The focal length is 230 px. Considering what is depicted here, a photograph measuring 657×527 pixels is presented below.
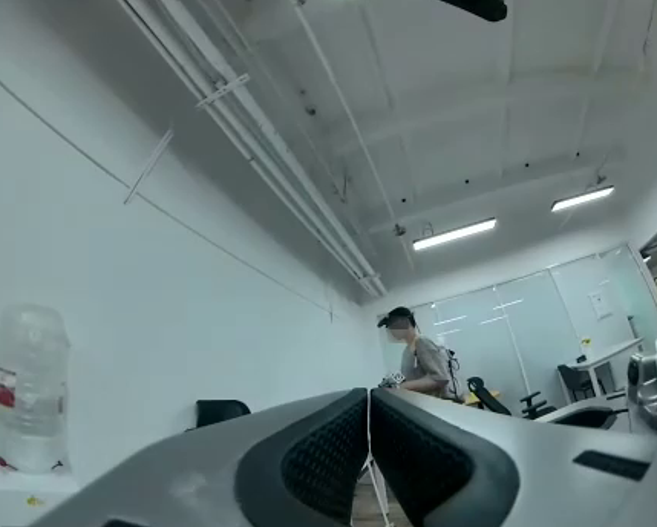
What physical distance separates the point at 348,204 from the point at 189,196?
184.7 centimetres

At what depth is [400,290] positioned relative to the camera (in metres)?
4.141

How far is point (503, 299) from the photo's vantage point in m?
3.199

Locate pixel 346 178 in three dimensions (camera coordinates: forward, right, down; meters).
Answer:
(3.074, 0.233, -1.164)

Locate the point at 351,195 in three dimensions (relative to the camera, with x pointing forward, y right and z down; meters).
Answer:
(3.252, 0.315, -0.981)

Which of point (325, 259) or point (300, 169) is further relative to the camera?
point (325, 259)

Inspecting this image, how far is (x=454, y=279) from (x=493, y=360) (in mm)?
1559

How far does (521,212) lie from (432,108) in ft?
9.061

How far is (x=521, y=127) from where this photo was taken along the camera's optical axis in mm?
2259

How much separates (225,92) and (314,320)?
2.197 meters

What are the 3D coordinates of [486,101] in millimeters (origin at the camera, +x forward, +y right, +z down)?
(2062, 1781, -1970)

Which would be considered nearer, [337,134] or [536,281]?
[337,134]

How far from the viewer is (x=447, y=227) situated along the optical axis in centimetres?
378.4

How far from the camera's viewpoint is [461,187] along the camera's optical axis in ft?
10.655

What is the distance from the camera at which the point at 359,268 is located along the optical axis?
128.22 inches

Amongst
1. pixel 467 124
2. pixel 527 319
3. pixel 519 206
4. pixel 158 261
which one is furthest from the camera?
pixel 519 206

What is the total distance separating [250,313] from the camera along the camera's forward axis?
1686 millimetres

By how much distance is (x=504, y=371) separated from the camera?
2.749 meters

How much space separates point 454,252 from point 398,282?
1.208 m

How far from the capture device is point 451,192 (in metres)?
3.302

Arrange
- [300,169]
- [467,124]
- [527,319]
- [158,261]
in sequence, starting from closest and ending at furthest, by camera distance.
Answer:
[158,261] < [300,169] < [467,124] < [527,319]

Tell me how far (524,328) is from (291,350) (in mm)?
3584

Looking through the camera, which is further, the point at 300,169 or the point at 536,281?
the point at 536,281
